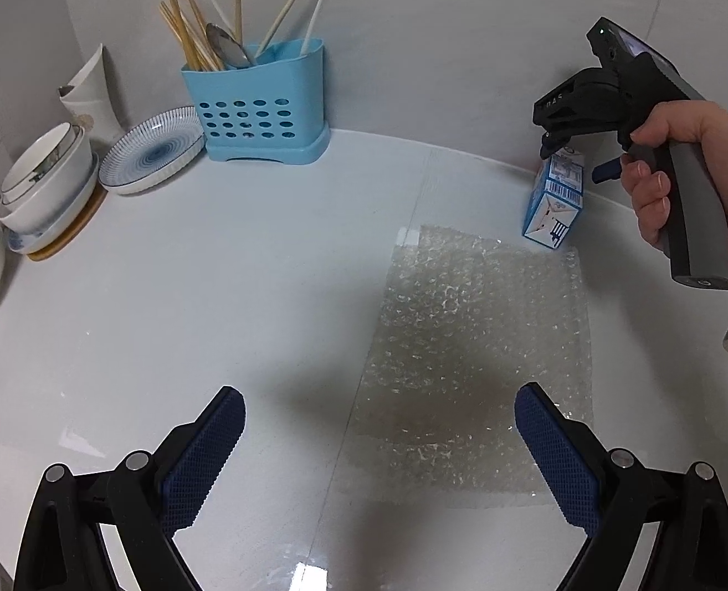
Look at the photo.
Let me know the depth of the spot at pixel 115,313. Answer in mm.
278 millimetres
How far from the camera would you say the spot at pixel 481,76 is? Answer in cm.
29.2 centimetres
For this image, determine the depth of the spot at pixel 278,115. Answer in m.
0.320 metres
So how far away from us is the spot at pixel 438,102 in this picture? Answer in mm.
336 millimetres
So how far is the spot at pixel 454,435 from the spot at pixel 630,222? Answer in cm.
36.3 centimetres
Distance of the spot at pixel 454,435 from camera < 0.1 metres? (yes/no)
no
